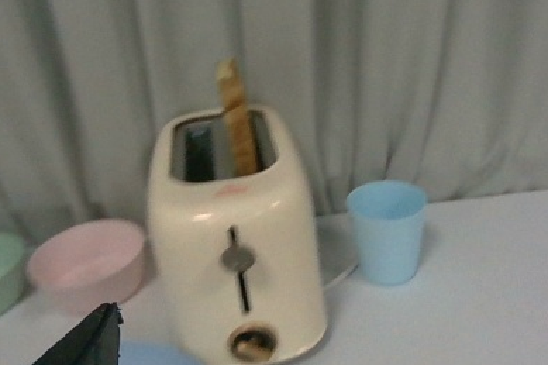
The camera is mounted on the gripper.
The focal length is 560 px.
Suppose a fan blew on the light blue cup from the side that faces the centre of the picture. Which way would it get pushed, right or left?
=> right
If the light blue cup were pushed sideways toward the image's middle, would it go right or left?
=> left
